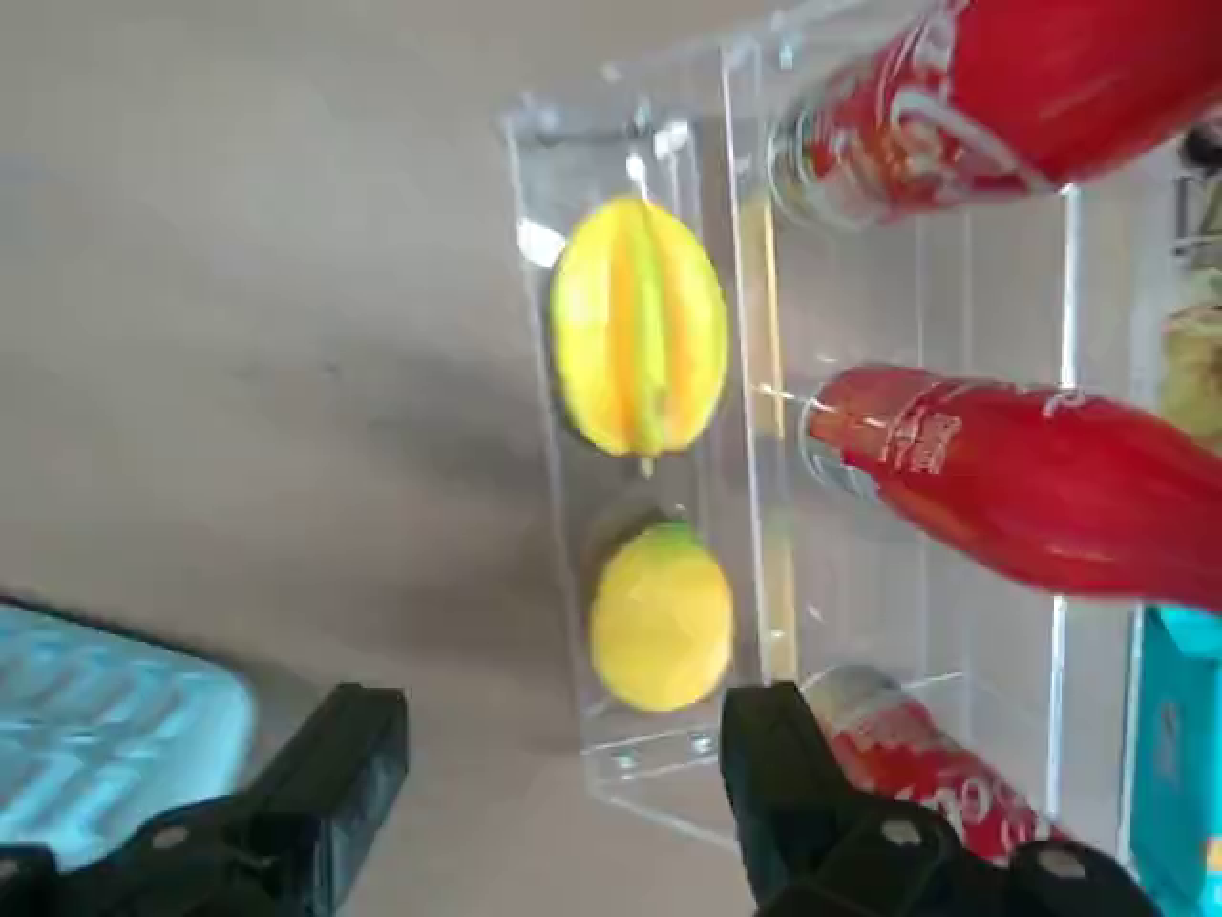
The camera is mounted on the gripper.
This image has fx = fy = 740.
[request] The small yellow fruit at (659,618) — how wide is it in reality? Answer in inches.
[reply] approximately 2.5 in
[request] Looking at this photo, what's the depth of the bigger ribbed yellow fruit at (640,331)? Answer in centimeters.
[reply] approximately 27.7 cm
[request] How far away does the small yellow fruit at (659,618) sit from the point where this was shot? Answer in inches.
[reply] approximately 12.4 in
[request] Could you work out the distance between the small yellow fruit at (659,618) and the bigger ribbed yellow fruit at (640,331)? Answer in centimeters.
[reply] approximately 12.1 cm
